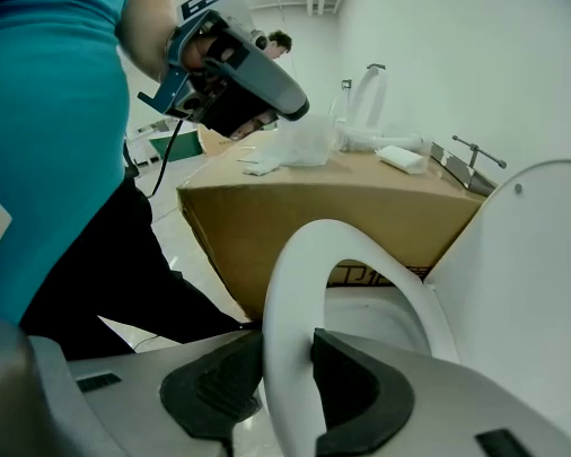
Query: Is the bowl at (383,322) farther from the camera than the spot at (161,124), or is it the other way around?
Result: The spot at (161,124) is the farther one.
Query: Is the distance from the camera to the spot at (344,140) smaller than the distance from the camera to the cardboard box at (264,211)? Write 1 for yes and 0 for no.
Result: 0
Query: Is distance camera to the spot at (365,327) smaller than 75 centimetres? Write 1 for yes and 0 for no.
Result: 1
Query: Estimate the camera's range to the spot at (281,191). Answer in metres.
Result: I'd say 0.267 metres.
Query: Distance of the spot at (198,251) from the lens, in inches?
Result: 42.4 inches from the camera.
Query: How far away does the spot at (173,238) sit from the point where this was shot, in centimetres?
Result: Depth: 120.2 centimetres.
